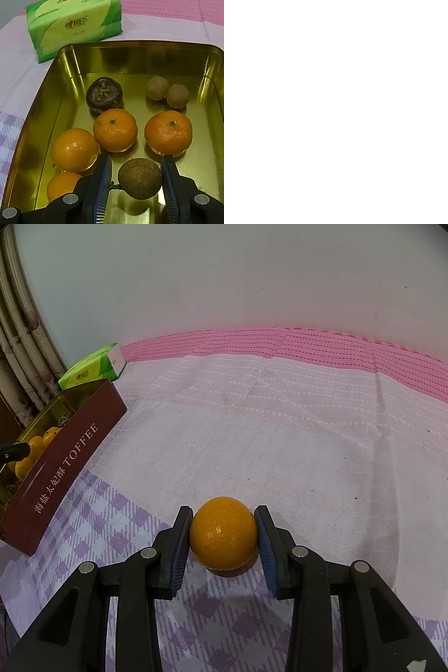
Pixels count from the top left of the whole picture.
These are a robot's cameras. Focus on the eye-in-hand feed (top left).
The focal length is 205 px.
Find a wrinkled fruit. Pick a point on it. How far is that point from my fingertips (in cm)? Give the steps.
Where the fingertips would meet: at (134, 159), depth ≈ 13.1 cm
Wrinkled fruit: at (104, 95), depth ≈ 19.8 cm
Forward = object depth − fingertip depth = 19.8 − 13.1 = 6.7 cm
Right of the fingertips ≈ -3.0 cm
Down from the fingertips ≈ -4.6 cm
Total distance = √(forward² + right² + down²) = √(6.7² + (-3.0)² + (-4.6)²) = 8.7 cm
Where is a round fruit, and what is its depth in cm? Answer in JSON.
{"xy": [139, 178], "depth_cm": 10.4}
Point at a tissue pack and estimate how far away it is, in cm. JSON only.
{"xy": [73, 21], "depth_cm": 24.5}
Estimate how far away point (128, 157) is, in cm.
17.8
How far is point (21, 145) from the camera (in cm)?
13.7
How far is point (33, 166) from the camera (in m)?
0.15
